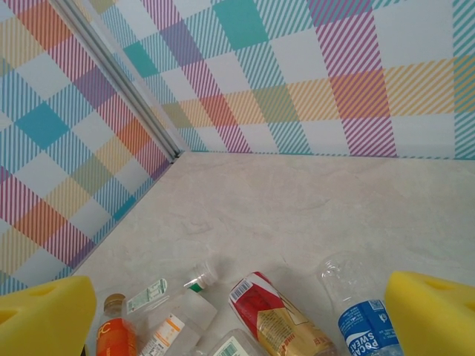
**If this shot were printed on clear film and looked at from the front, would the bottle at (365,325) appear on the left or right of the white cap at (198,309)?**
Right

**Is the claim 'the bottle at (365,325) is not on the left side of the photo' correct?**
Yes

